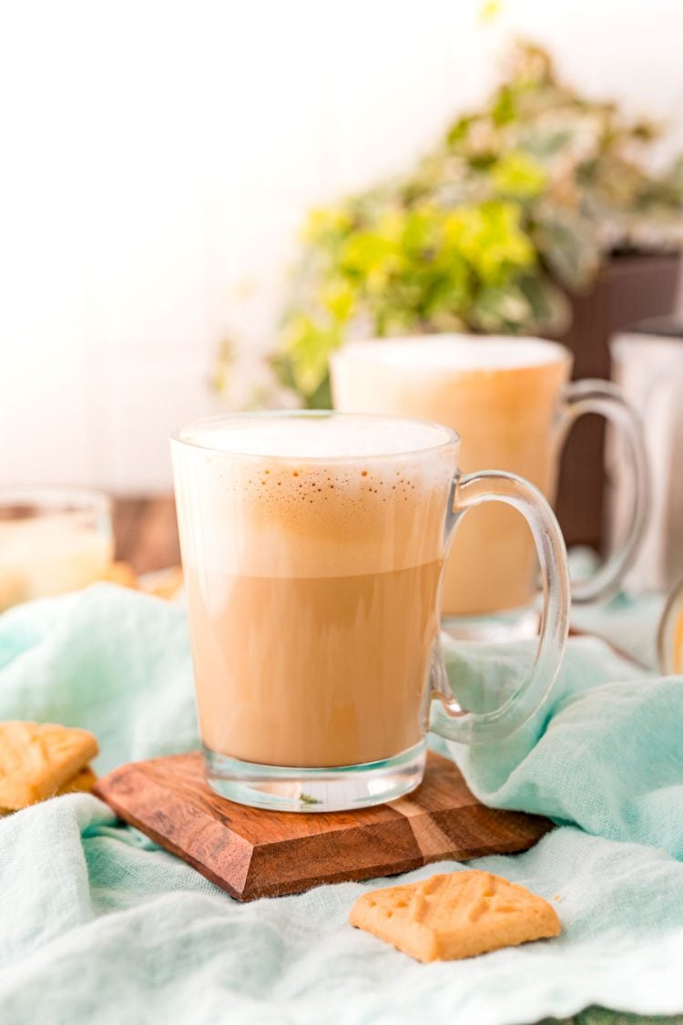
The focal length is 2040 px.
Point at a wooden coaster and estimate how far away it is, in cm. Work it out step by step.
Location: (310, 837)
Endpoints: (95, 792), (540, 837)
Size in pixels = sqrt((540 - 95)^2 + (837 - 792)^2) = 447 px
Real size: about 13.0 cm
Distance from the camera = focal length * real size / size in pixels = 2040 * 13.0 / 447 = 59.3 cm
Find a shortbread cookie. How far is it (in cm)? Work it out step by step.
Location: (454, 917)
Endpoints: (351, 917), (555, 915)
Size in pixels = sqrt((555 - 351)^2 + (917 - 915)^2) = 204 px
Real size: about 5.4 cm
Distance from the camera = focal length * real size / size in pixels = 2040 * 5.4 / 204 = 54.0 cm
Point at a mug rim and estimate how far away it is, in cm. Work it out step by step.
Location: (311, 415)
Endpoints: (172, 434), (459, 437)
Size in pixels = sqrt((459 - 172)^2 + (437 - 434)^2) = 287 px
Real size: about 8.7 cm
Distance from the camera = focal length * real size / size in pixels = 2040 * 8.7 / 287 = 61.8 cm
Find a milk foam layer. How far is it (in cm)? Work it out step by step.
Location: (314, 495)
Endpoints: (178, 497), (447, 493)
Size in pixels = sqrt((447 - 178)^2 + (497 - 493)^2) = 269 px
Real size: about 7.7 cm
Distance from the camera = focal length * real size / size in pixels = 2040 * 7.7 / 269 = 58.4 cm
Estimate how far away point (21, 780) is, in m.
0.61
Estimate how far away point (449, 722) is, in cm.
62.3
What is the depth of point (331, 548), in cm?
57.9
